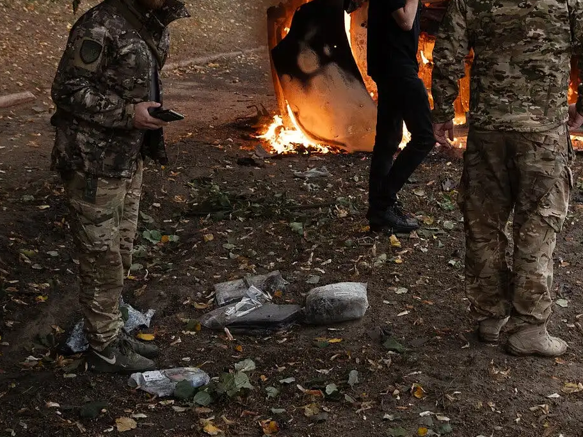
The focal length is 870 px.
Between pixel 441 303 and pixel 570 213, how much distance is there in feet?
7.77

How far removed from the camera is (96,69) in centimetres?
384

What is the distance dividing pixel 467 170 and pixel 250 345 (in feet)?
4.85

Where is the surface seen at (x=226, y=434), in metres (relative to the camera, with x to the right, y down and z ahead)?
(-0.28, 0.94, 3.87)

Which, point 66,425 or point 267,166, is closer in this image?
point 66,425

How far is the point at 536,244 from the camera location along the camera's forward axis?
426 centimetres

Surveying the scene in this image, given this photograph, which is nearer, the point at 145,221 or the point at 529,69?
the point at 529,69

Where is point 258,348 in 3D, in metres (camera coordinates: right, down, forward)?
(-0.17, 0.68, 4.65)

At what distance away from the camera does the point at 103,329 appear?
4.29m

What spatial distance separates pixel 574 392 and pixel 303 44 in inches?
192

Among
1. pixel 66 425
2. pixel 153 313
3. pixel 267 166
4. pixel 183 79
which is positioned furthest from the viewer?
pixel 183 79

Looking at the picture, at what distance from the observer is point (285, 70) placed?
8.41 meters

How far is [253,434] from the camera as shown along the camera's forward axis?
3868mm

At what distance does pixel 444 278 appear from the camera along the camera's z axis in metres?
5.45

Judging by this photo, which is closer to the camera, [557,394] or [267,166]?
[557,394]

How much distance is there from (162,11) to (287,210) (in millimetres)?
2852

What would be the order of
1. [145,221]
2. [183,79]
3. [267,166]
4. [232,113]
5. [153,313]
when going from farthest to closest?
[183,79] > [232,113] > [267,166] > [145,221] > [153,313]

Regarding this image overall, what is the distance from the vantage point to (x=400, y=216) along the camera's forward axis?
6.18 metres

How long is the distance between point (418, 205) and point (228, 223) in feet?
5.02

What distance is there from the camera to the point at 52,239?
596cm

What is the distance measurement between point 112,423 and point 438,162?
4985 millimetres

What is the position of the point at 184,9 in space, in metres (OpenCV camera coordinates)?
(-0.53, -1.03, 4.25)

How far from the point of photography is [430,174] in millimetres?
7750
